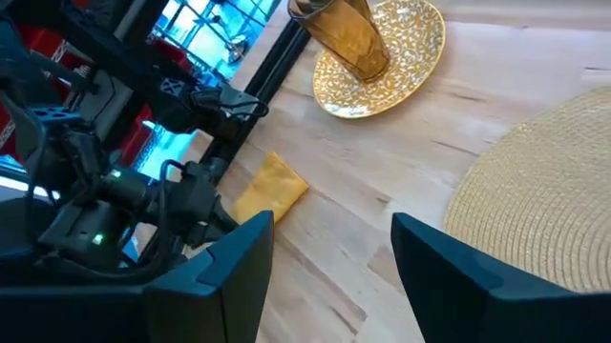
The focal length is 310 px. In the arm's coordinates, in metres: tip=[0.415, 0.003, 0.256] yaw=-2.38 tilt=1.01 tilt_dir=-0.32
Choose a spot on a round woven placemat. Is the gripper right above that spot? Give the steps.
Round woven placemat: pixel (529, 210)
Where the gripper would land: (481, 294)
Error right in the image ≈ 0.060 m
Error up in the image ≈ 0.074 m
Image right, in the arm's axes = (cos(yaw), sin(yaw)) = (cos(-2.38), sin(-2.38)) = (-0.724, -0.690)
Image up, in the arm's axes = (-sin(yaw), cos(yaw)) = (0.690, -0.724)
Move = error right × image right + error up × image up = 0.060 × (-0.724, -0.690) + 0.074 × (0.690, -0.724) = (0.008, -0.095) m
New position = tip + move = (0.415, 0.003) + (0.008, -0.095) = (0.423, -0.092) m
Length of the move = √(0.008² + (-0.095)²) = 0.095 m
Lined up (within 0.02 m)? 0.095 ≥ 0.02, so no
